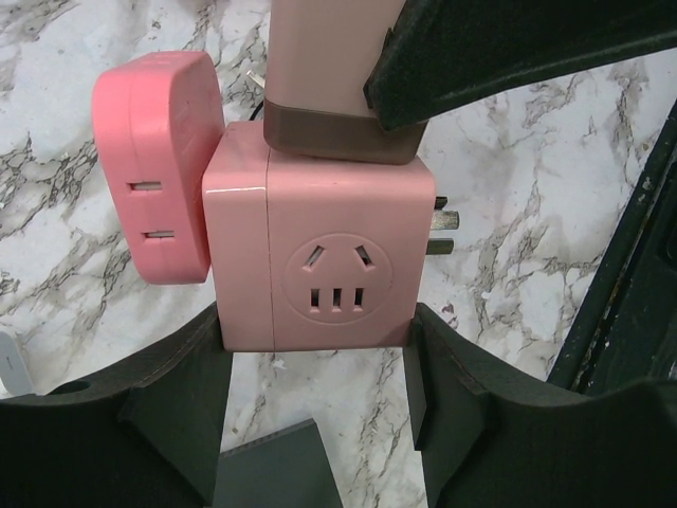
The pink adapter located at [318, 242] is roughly 5.8 centimetres across.
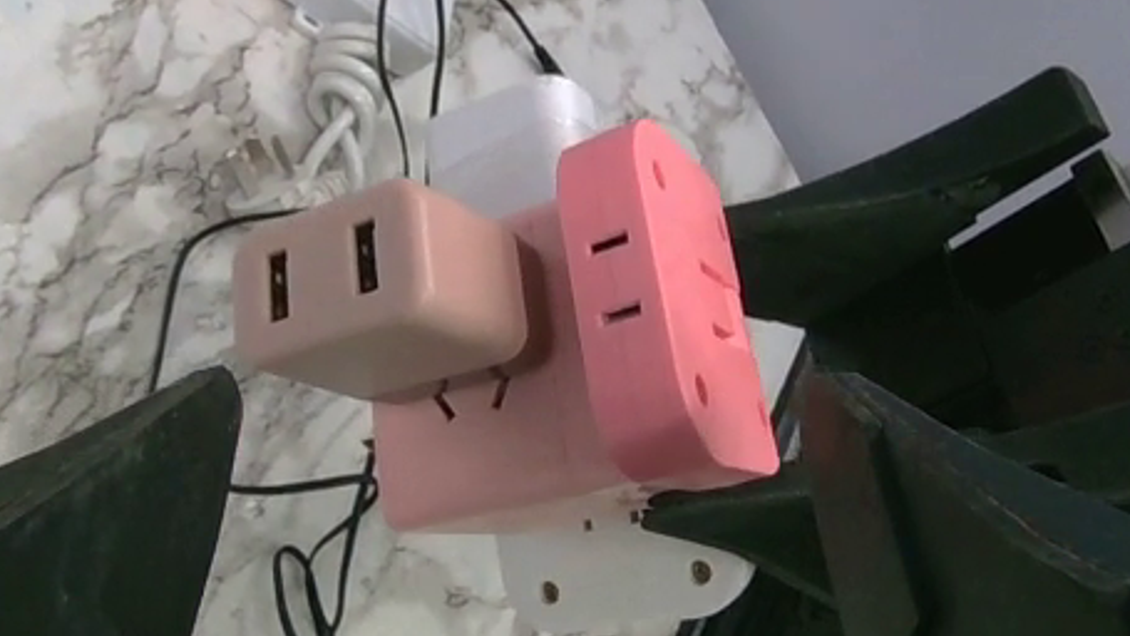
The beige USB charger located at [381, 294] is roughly 5.1 centimetres across.
